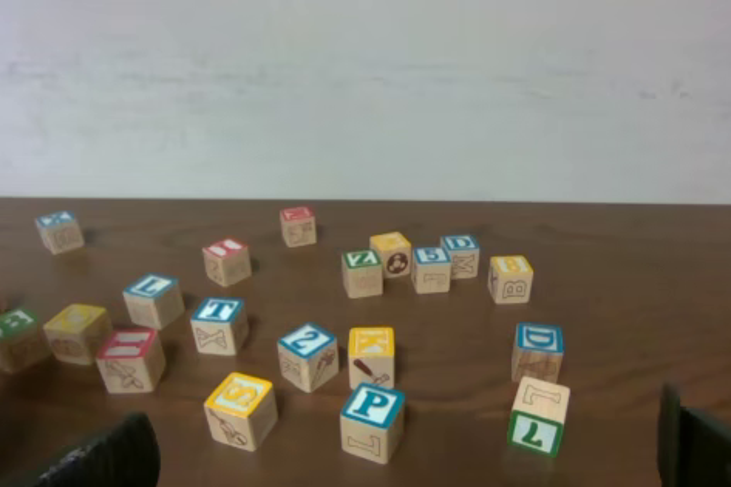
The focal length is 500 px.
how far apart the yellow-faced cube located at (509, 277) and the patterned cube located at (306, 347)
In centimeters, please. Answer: 18.6
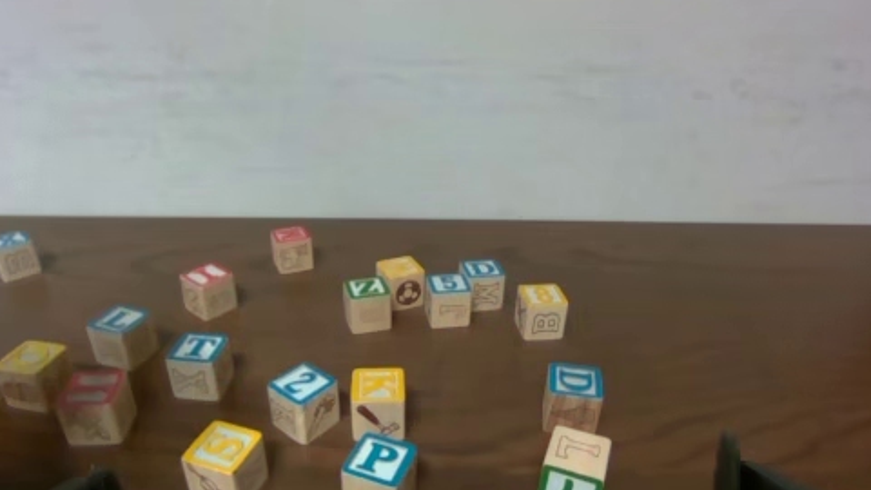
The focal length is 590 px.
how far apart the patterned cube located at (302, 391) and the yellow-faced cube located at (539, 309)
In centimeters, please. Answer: 18.5
